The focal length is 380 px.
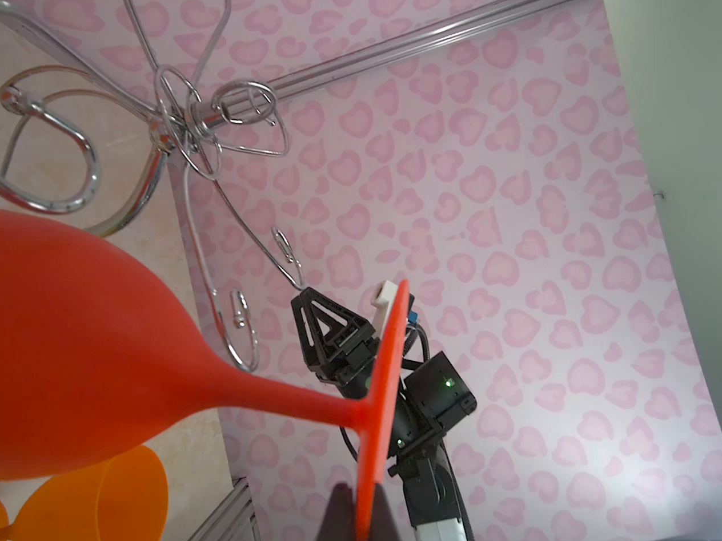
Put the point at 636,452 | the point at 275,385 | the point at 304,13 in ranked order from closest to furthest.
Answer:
the point at 275,385
the point at 304,13
the point at 636,452

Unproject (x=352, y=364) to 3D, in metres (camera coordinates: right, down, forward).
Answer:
(-0.010, 0.096, 0.411)

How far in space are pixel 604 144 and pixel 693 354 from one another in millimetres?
418

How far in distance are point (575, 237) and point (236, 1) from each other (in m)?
0.725

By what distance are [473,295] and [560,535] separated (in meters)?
0.466

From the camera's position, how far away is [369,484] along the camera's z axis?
8.1 centimetres

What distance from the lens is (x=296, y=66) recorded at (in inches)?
31.22

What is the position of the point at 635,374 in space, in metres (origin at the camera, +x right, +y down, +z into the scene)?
(0.535, 0.192, 0.748)

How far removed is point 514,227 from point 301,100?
514 mm

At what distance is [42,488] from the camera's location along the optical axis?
0.294m

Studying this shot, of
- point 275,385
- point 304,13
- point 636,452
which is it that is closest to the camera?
point 275,385

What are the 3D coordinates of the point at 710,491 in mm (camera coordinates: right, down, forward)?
(655, 387, 712)

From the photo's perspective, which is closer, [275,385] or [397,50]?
[275,385]

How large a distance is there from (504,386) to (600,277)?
0.277m

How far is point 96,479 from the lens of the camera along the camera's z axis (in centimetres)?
27.9

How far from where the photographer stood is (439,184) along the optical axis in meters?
0.805

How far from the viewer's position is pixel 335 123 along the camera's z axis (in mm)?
830

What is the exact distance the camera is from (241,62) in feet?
2.429

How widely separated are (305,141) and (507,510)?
0.820m

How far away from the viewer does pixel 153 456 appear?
0.331 m

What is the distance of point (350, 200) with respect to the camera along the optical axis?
82.2 centimetres

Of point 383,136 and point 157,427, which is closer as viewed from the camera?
point 157,427
